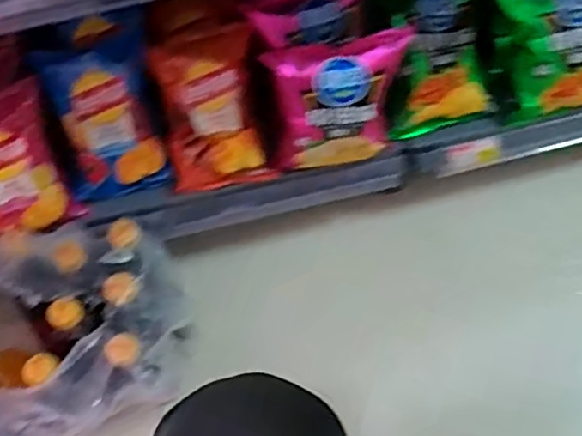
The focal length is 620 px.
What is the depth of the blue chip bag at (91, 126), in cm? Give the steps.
Edge pixels: (81, 53), (124, 194)
Real size ≈ 18.3 cm
Size in pixels = sqrt((124 - 81)^2 + (194 - 53)^2) = 147 px
Distance from the camera = focal length * real size / size in pixels = 620 * 18.3 / 147 = 77.2 cm
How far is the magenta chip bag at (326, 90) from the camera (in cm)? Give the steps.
Edge pixels: (258, 60), (414, 35)
Real size ≈ 18.6 cm
Size in pixels = sqrt((414 - 258)^2 + (60 - 35)^2) = 158 px
Distance from the camera = focal length * real size / size in pixels = 620 * 18.6 / 158 = 73.0 cm
